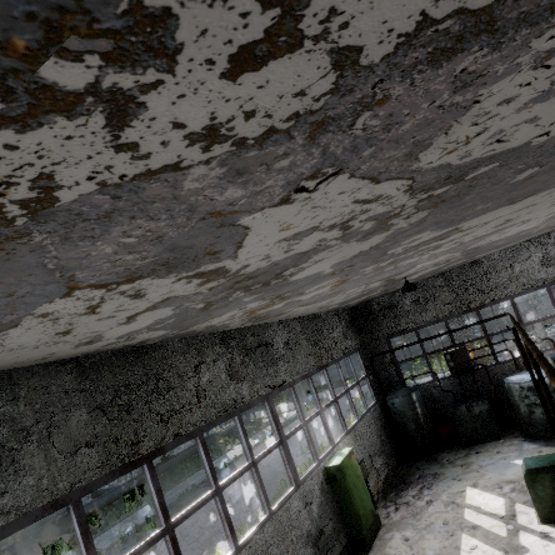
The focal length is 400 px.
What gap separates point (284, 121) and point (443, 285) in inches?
634

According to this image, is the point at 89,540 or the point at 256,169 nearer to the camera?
the point at 256,169

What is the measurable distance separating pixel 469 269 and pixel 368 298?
14.2 feet

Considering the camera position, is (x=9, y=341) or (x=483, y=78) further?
(x=9, y=341)

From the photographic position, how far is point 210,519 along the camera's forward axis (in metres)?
17.6

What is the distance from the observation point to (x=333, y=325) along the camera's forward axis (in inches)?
612

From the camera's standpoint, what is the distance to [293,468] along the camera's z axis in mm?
9708

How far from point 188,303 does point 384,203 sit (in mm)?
2753

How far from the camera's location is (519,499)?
393 inches

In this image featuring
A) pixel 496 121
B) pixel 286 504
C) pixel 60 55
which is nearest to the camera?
pixel 60 55

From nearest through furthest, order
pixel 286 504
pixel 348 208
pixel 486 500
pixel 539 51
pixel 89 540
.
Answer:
1. pixel 539 51
2. pixel 348 208
3. pixel 89 540
4. pixel 286 504
5. pixel 486 500

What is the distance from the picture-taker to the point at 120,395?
657cm

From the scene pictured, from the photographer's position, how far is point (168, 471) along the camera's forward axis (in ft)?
104

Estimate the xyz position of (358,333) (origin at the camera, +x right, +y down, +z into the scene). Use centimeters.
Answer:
(370, 258, 1773)

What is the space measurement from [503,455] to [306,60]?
1547 centimetres

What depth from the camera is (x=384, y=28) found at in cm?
158

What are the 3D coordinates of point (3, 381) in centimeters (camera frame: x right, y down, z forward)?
(-350, 137, 529)

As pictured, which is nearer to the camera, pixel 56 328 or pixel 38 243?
pixel 38 243

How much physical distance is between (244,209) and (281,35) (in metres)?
1.43

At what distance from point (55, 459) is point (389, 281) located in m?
9.58

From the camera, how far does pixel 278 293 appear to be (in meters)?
6.87

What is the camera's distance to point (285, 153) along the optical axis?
2256 millimetres

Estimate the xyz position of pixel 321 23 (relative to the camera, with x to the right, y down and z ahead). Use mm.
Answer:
(161, -864, 1463)
